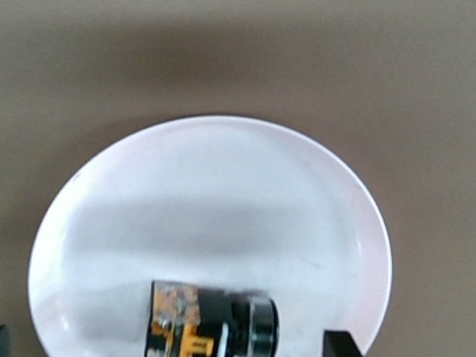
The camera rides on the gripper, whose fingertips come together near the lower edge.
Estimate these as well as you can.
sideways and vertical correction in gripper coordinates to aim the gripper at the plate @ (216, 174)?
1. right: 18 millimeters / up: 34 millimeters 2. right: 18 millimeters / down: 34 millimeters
1.
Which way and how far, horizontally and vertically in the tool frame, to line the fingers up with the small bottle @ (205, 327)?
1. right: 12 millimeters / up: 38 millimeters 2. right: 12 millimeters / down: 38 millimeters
2.
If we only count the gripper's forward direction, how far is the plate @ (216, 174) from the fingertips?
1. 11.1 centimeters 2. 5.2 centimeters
1.
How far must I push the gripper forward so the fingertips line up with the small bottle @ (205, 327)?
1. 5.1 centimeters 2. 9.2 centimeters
2.
